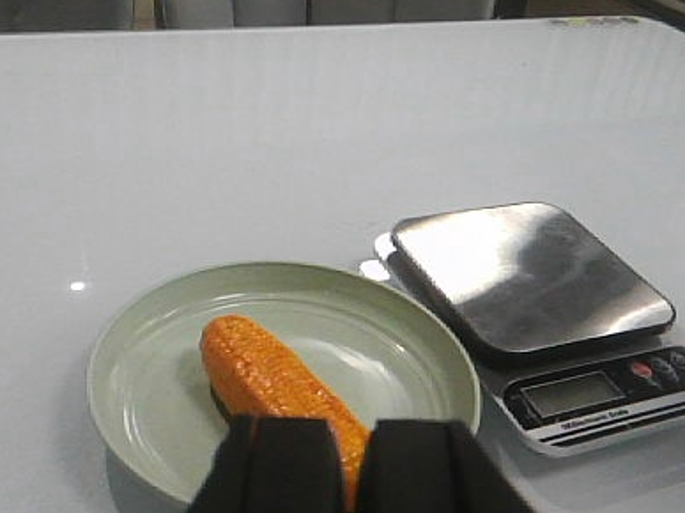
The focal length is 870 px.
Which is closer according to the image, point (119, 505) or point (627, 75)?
point (119, 505)

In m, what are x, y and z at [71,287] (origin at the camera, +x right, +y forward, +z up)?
(-0.163, 0.525, -0.019)

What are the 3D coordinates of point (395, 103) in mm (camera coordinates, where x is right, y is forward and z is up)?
(50, 816, 143)

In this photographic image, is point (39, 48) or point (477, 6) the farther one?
point (477, 6)

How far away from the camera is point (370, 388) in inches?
18.45

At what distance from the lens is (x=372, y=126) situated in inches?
30.31

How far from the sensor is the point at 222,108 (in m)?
0.762

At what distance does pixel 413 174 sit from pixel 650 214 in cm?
19.0

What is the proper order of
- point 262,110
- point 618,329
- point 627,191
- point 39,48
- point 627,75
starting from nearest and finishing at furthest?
point 618,329, point 627,191, point 262,110, point 39,48, point 627,75

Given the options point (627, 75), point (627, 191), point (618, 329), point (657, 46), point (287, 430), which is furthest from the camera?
point (657, 46)

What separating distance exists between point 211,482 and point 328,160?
0.616m

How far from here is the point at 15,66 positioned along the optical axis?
2.582 ft

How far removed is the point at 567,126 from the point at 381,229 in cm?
28.4

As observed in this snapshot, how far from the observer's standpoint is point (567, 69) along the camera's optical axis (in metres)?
0.944

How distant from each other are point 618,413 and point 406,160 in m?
0.328

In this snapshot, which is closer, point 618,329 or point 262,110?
point 618,329

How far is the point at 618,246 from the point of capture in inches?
25.30

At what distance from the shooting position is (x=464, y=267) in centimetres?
52.0

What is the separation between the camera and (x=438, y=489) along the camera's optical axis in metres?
0.100

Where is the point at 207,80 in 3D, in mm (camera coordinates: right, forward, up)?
(-124, 810, 163)

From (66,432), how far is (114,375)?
35mm

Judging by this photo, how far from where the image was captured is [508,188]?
0.700 metres

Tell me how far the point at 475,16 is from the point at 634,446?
876mm
